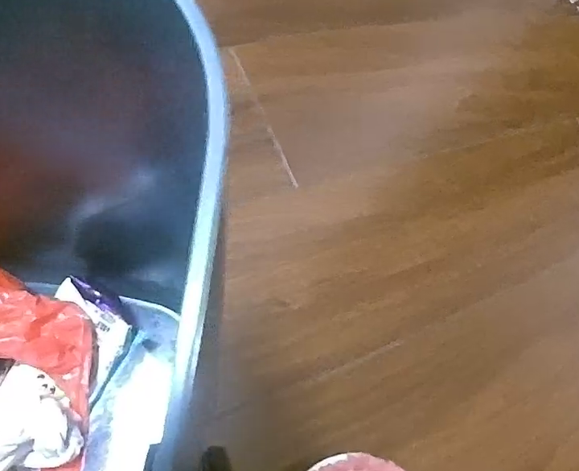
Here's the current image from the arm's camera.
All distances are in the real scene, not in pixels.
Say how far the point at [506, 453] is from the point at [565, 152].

31.6 centimeters

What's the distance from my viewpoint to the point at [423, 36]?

55.6 centimeters

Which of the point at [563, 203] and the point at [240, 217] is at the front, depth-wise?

The point at [240, 217]

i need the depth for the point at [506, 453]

43.8 centimeters

